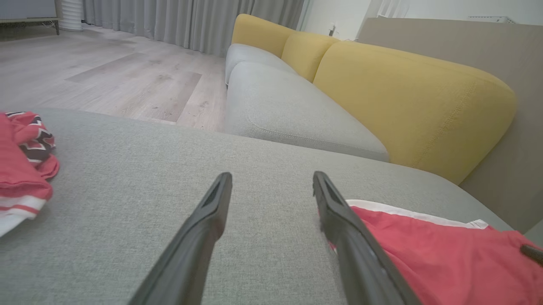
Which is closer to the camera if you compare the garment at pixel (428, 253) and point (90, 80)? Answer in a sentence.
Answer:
Looking at the garment at pixel (428, 253) and point (90, 80), what sits nearer the lens is the garment at pixel (428, 253).
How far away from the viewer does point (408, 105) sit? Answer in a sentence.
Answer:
From the lens, point (408, 105) is about 763 mm away.
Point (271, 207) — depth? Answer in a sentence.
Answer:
The estimated depth of point (271, 207) from the camera is 265 mm.
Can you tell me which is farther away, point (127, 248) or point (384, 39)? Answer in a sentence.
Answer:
Seen from the camera, of point (127, 248) and point (384, 39) the further one is point (384, 39).
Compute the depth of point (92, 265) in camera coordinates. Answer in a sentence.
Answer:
Point (92, 265) is at a depth of 161 mm.
